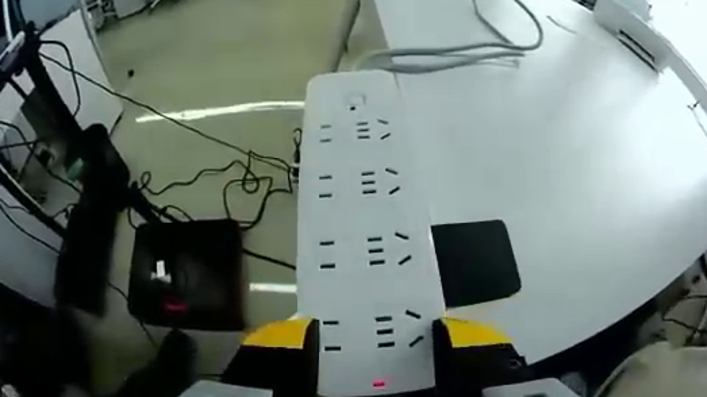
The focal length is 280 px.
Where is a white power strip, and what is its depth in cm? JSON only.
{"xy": [368, 270], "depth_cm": 13.7}
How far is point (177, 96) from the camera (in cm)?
126.0
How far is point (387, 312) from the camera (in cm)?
12.6
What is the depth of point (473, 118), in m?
0.228
